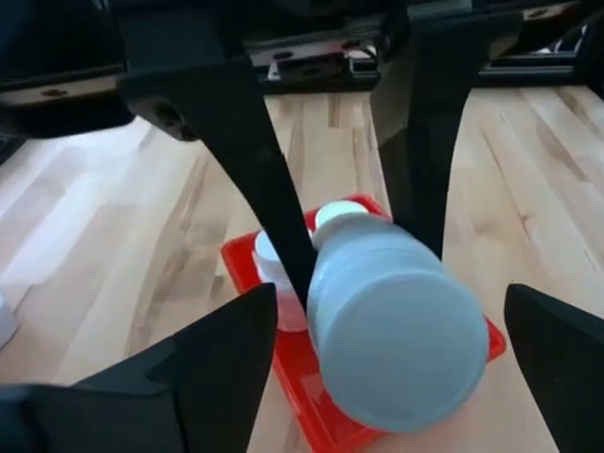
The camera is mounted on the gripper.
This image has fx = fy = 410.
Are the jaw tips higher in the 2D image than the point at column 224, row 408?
Yes.
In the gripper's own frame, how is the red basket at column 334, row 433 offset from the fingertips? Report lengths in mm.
Move the gripper 23 mm left, 129 mm down and 78 mm forward.
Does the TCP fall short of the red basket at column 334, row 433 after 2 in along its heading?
Yes.
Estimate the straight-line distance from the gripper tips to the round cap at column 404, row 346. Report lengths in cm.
Around 2.6 cm to the round cap at column 404, row 346.
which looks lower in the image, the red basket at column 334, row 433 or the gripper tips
In the image, the red basket at column 334, row 433 appears lower than the gripper tips.
